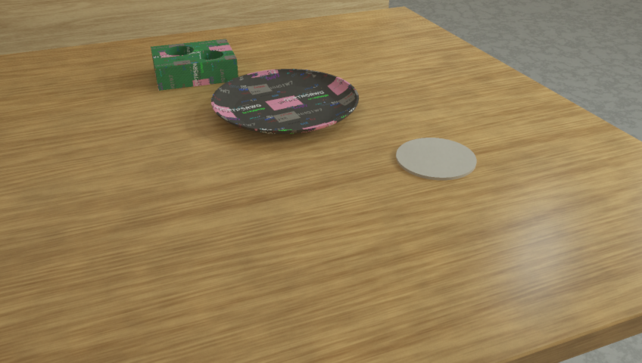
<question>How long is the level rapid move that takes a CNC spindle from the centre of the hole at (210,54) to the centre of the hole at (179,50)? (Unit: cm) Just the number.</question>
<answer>5.8</answer>
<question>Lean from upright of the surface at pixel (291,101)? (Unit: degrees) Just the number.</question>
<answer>90</answer>
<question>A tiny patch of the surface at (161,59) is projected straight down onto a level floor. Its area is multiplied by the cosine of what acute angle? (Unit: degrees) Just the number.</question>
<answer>0</answer>
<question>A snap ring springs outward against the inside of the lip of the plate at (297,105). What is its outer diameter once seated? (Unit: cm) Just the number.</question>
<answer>21.3</answer>
